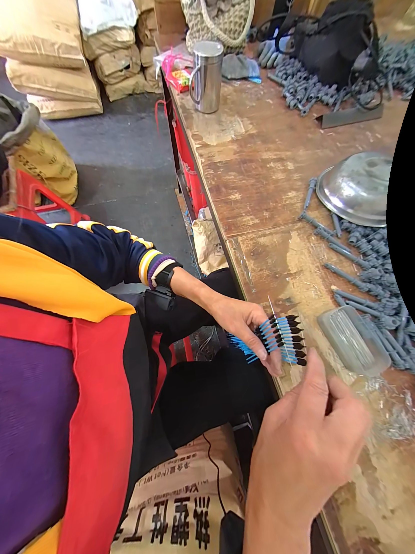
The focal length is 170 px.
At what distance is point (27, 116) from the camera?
104.6cm

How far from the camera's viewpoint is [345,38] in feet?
1.72

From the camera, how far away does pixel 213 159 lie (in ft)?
1.61

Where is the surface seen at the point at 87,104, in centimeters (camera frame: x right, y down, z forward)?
(-116.8, -168.5, 170.0)

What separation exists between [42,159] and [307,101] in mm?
1528

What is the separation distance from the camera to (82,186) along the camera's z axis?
152.9 centimetres

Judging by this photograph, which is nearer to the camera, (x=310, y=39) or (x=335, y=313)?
(x=335, y=313)

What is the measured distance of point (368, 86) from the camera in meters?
0.62

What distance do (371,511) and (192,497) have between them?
1.498 feet

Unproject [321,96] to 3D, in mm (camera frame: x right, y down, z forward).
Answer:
(386, -608, 587)

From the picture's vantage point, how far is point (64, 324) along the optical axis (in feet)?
0.60

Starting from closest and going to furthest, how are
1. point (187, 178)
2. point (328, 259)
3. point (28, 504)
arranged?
point (28, 504)
point (328, 259)
point (187, 178)

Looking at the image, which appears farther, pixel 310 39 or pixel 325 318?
pixel 310 39

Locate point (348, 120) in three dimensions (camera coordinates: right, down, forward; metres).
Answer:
(0.461, -0.511, 0.569)

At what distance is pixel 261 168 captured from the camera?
0.49 m

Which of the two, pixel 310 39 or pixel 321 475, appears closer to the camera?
pixel 321 475

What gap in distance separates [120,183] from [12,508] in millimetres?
1772

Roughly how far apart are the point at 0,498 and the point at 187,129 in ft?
2.38

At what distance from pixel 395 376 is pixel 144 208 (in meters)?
1.56

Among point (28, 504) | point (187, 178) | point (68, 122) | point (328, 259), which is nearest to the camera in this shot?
point (28, 504)

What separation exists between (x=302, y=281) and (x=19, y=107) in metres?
1.85

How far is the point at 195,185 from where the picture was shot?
972mm

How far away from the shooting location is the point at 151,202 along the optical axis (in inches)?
56.36
